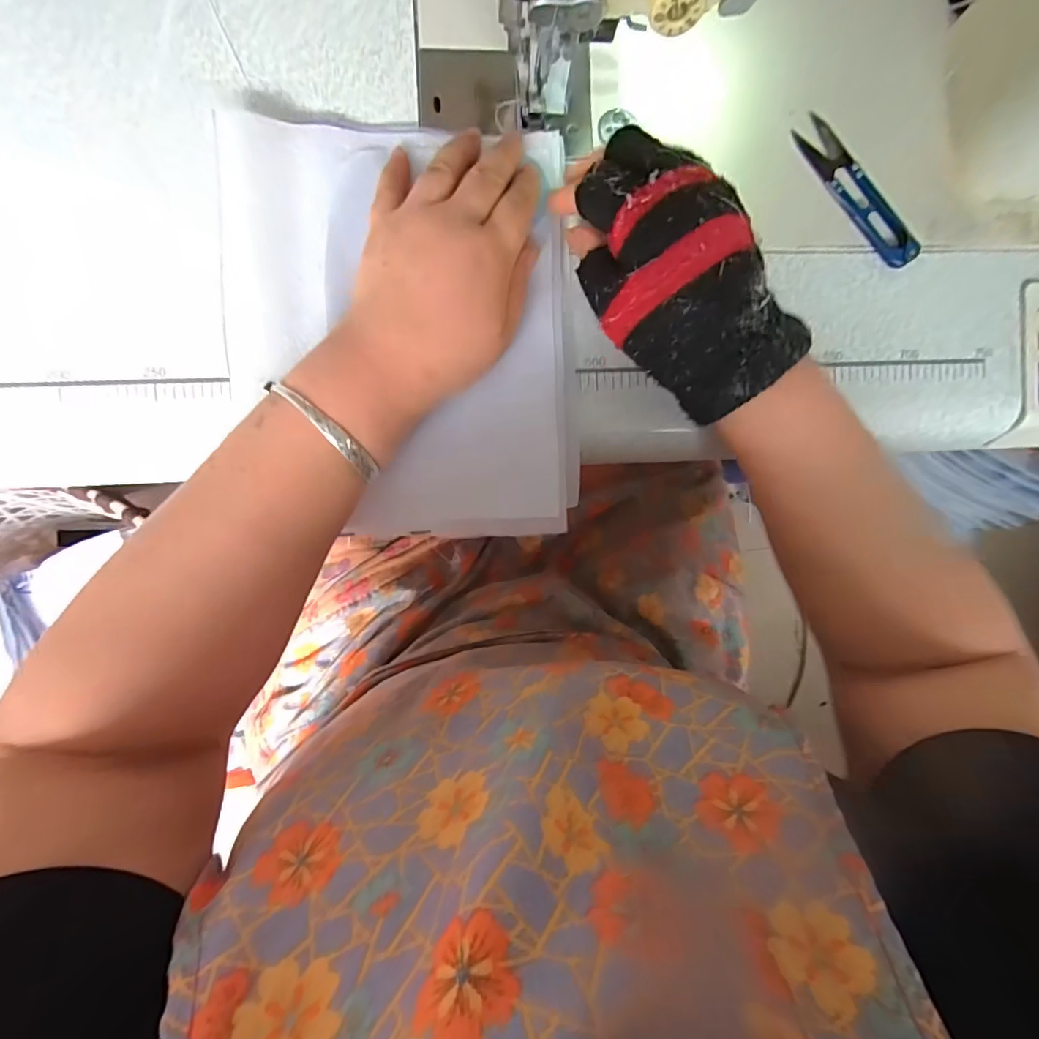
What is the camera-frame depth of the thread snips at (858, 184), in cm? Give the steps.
Opposite edges: (809, 114), (917, 256)
True size across the view ~ 10.8 cm
Apparent size = sqrt((917 - 809)**2 + (256 - 114)**2) = 178 px
Focal length ~ 480 px
Depth = focal length * true size / apparent size = 480 * 10.8 / 178 = 29.1 cm
